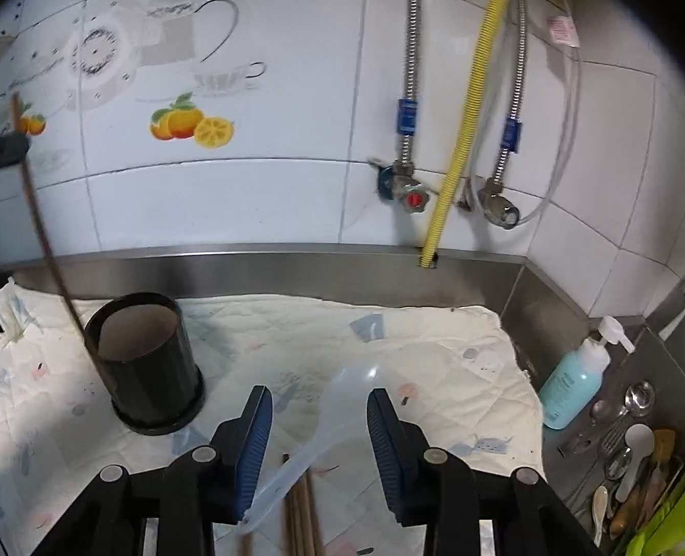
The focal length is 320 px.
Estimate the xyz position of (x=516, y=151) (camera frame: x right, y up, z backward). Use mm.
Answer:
(214, 159, -322)

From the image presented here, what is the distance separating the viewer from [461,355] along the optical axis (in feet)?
1.311

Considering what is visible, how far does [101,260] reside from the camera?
0.324m

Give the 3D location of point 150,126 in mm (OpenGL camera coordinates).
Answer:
(-212, 182, -283)

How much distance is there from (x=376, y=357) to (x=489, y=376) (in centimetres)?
15.5

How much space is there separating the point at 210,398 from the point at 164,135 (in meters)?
0.306

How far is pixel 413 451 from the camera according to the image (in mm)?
82

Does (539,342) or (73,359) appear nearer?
(73,359)

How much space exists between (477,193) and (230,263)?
32.8 cm

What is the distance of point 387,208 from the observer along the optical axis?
400 mm

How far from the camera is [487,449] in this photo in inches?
11.10

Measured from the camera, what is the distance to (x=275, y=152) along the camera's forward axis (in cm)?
33.7

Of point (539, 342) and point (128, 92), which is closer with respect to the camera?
point (128, 92)

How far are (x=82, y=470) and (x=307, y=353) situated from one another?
0.997ft

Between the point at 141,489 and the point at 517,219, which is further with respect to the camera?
the point at 517,219

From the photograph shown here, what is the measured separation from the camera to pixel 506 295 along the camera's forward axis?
0.485m

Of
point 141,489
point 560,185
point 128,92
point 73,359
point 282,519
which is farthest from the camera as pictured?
point 560,185

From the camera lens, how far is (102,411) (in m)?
0.256

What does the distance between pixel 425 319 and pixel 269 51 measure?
1.289 ft

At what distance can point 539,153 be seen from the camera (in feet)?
1.253

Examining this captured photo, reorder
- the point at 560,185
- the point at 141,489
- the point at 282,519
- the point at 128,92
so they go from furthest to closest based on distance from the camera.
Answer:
the point at 560,185 → the point at 128,92 → the point at 282,519 → the point at 141,489

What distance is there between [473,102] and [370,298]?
0.289 metres

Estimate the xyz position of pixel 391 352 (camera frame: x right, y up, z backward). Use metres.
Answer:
(0.065, -0.095, -0.397)
